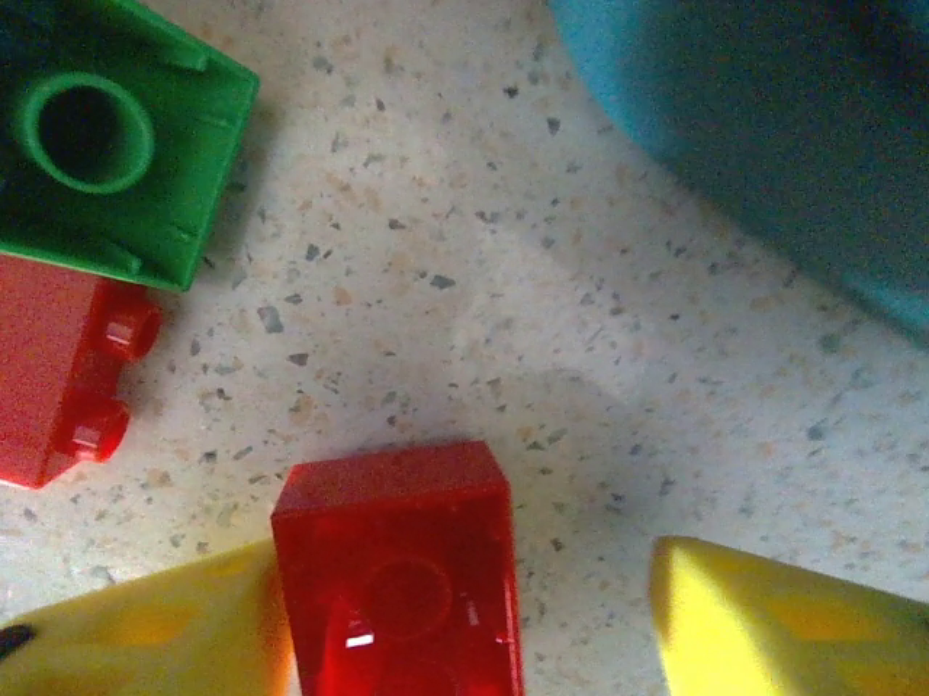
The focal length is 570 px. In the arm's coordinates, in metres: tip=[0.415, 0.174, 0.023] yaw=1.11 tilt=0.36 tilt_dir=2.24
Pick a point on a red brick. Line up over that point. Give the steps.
Red brick: pixel (395, 566)
Going straight down, the gripper lands at: (475, 564)
Gap right in the image ≈ -0.013 m
Gap up in the image ≈ 0.008 m
Image right, in the arm's axes = (cos(yaw), sin(yaw)) = (cos(1.11), sin(1.11)) = (0.445, 0.896)
Image up, in the arm's axes = (-sin(yaw), cos(yaw)) = (-0.896, 0.445)
Move = gap right · image right + gap up · image up = -0.013 · (0.445, 0.896) + 0.008 · (-0.896, 0.445) = (-0.013, -0.008) m
New position = tip + move = (0.415, 0.174) + (-0.013, -0.008) = (0.402, 0.166) m
Distance to move = √((-0.013)² + (-0.008)²) = 0.015 m
Already lined up (within 0.02 m)? 0.015 < 0.02, so yes
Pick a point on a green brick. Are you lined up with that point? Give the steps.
Green brick: pixel (109, 138)
Going straight down, the gripper lands at: (475, 564)
Gap right in the image ≈ -0.046 m
Gap up in the image ≈ 0.064 m
Image right, in the arm's axes = (cos(yaw), sin(yaw)) = (cos(1.11), sin(1.11)) = (0.445, 0.896)
Image up, in the arm's axes = (-sin(yaw), cos(yaw)) = (-0.896, 0.445)
Move = gap right · image right + gap up · image up = -0.046 · (0.445, 0.896) + 0.064 · (-0.896, 0.445) = (-0.078, -0.013) m
New position = tip + move = (0.415, 0.174) + (-0.078, -0.013) = (0.337, 0.161) m
Distance to move = √((-0.078)² + (-0.013)²) = 0.079 m
Lined up (within 0.02 m)? 0.079 ≥ 0.02, so no
